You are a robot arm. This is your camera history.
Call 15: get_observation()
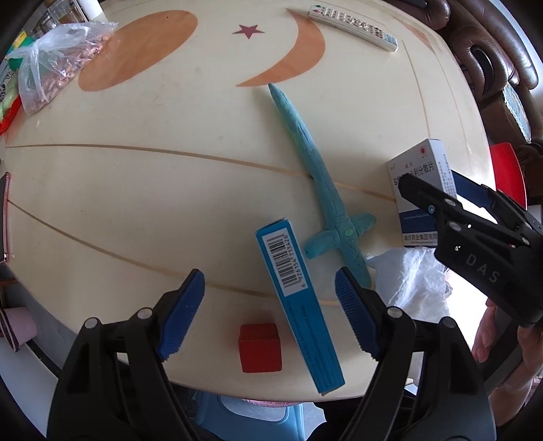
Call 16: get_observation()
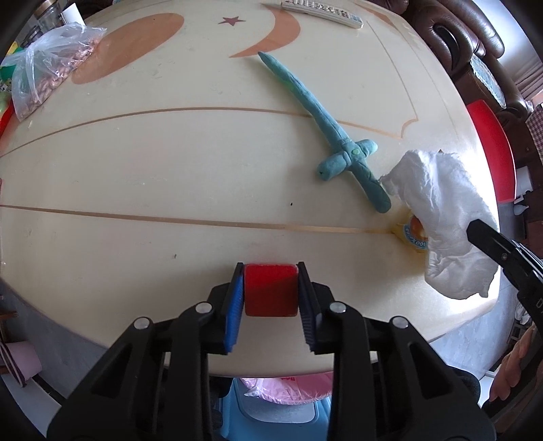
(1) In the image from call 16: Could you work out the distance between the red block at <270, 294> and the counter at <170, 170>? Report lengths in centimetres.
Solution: 11.7 cm
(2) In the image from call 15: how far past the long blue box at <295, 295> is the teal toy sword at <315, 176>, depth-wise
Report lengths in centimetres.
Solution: 6.2 cm
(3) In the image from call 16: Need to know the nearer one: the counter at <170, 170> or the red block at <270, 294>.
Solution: The red block
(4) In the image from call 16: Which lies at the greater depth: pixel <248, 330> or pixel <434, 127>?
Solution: Pixel <434, 127>
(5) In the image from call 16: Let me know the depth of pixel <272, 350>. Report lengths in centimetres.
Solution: 13.1 cm
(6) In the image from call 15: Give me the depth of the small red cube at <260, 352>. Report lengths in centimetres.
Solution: 12.1 cm
